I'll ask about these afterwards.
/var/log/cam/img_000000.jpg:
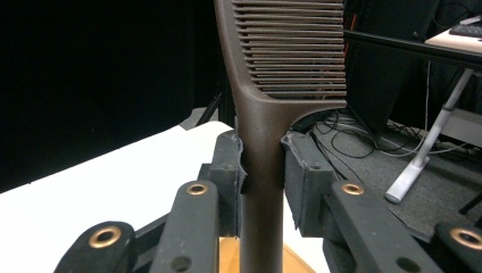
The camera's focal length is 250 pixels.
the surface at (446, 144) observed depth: 60 inches
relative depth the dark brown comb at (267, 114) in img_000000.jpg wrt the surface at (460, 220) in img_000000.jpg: -42 inches
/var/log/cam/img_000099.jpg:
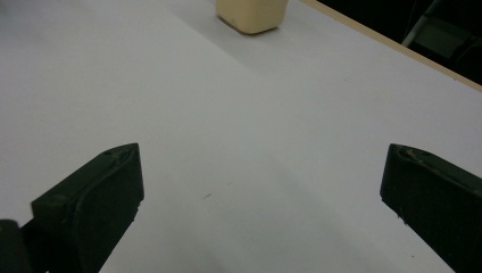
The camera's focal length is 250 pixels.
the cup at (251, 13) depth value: 12 inches
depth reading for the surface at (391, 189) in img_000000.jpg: 49 inches
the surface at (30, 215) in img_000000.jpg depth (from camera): 12 inches
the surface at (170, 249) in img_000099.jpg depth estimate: 6 inches
